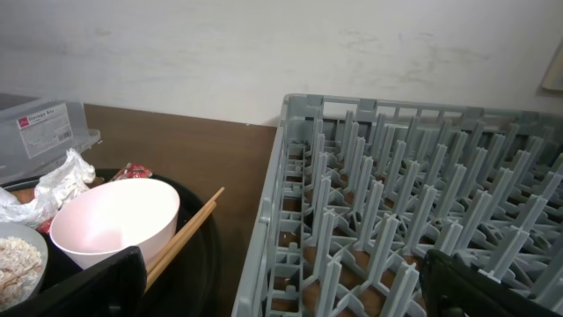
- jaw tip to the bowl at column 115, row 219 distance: 31.0 centimeters
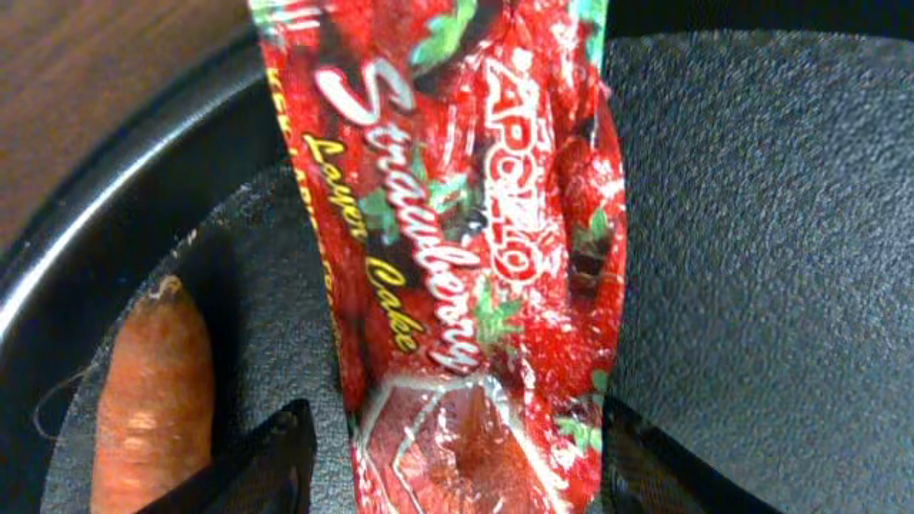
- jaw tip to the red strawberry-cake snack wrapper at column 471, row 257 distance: 4.0 centimeters
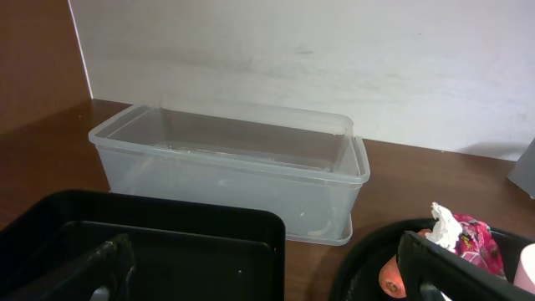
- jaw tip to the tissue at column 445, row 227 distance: 29.0 centimeters
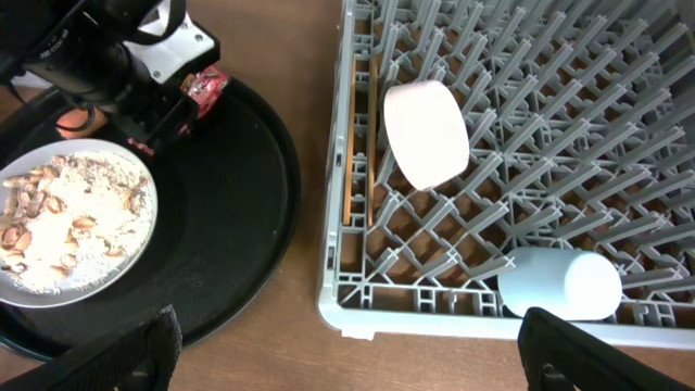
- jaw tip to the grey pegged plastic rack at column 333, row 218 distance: 21.2 centimeters
